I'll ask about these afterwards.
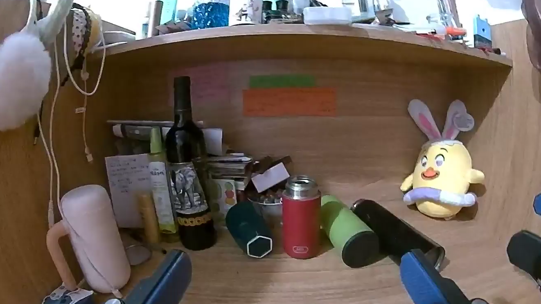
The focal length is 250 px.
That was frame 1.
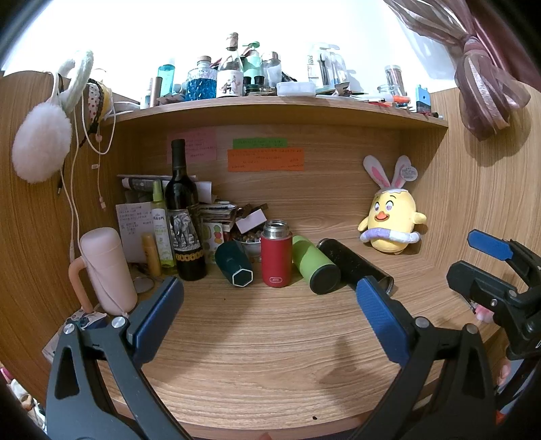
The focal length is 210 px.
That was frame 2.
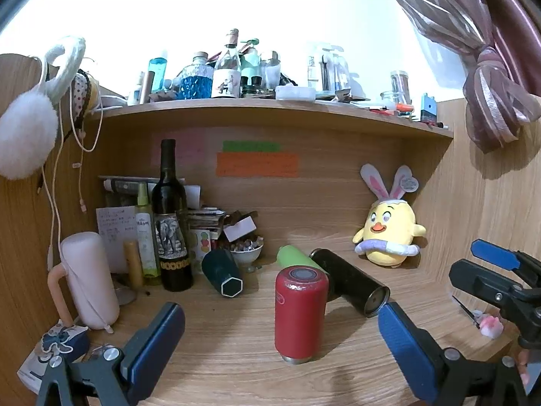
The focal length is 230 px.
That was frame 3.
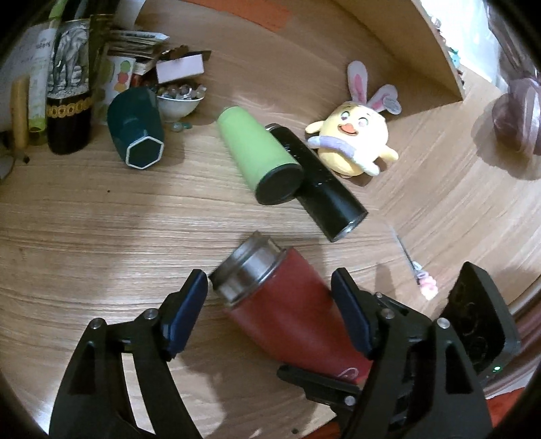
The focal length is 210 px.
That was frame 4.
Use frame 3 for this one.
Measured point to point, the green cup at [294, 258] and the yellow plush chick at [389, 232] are 10 in apart.
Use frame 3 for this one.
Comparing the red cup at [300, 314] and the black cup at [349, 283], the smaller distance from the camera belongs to the red cup.
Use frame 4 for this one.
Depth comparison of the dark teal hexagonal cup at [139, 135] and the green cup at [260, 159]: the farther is the green cup.
